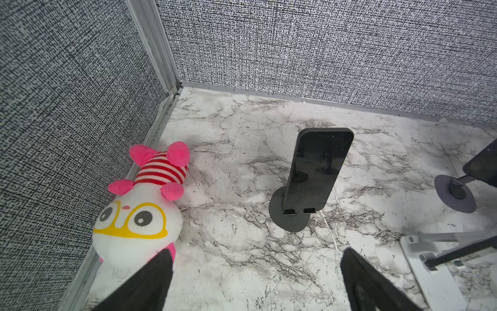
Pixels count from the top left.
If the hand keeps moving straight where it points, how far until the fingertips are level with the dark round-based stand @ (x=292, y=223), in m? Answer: 0.188 meters or so.
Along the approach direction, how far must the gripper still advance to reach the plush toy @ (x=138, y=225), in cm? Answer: Close to 11.9 centimeters.
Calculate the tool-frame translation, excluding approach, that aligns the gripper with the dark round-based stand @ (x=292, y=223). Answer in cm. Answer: Shift 7.4 centimeters to the right and 16.6 centimeters down.
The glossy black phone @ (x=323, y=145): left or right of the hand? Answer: Right!
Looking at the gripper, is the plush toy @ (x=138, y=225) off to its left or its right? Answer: Pretty sure it's left.
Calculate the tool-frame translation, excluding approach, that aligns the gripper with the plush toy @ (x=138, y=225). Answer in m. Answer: The in-plane displacement from the gripper axis to the plush toy @ (x=138, y=225) amounts to 0.162 meters to the left and 0.098 meters down.
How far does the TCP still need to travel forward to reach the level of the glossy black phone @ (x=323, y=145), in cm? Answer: Still 14.1 centimeters.
